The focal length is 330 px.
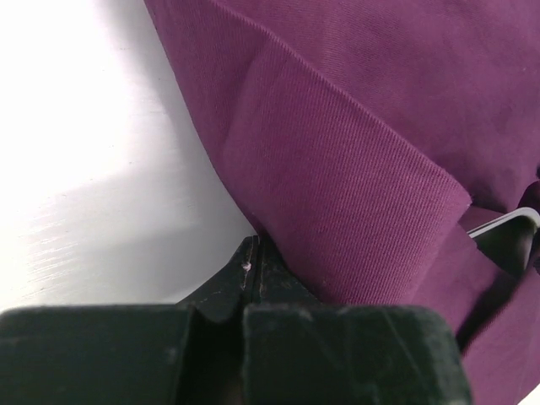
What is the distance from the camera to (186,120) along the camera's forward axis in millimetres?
122

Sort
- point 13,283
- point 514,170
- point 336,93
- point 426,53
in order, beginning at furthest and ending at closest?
point 514,170 → point 426,53 → point 13,283 → point 336,93

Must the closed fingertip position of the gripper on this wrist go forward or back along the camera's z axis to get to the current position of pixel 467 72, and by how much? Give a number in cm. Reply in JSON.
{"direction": "forward", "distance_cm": 2.6}

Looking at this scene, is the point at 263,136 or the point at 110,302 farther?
the point at 110,302

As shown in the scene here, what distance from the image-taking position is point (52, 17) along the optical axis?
9.5 centimetres

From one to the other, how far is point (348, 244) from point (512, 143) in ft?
0.614

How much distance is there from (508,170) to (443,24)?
0.111 m

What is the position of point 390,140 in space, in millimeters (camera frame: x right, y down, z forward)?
(32, -18, 88)

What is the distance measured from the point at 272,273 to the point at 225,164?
0.041m

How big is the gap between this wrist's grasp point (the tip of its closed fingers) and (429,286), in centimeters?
9.1

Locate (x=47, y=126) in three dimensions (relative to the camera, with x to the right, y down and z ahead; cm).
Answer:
(-7.0, -2.5, 10.2)

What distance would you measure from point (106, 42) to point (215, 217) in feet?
0.236

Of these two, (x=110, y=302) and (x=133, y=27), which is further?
(x=110, y=302)

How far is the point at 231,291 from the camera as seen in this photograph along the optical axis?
0.283 feet

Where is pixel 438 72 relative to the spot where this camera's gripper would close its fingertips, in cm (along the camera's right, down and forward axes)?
(9.0, -8.4, 1.6)

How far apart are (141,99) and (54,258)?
63mm

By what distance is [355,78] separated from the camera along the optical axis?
14.2 cm

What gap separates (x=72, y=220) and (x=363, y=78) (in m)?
0.129

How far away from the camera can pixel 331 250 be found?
9.4 centimetres

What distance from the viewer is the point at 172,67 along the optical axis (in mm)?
111

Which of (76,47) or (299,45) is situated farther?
(299,45)

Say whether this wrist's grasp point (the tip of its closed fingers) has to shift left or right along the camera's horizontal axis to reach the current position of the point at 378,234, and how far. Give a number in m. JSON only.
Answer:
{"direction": "right", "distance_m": 0.035}

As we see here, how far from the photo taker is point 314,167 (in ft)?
0.303

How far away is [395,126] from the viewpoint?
161mm

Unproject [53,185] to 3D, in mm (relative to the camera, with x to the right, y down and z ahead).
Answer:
(-72, -7, 107)

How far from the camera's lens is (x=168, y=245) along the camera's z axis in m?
0.132

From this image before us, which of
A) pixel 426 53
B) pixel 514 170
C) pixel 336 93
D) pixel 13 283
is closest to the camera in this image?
pixel 336 93
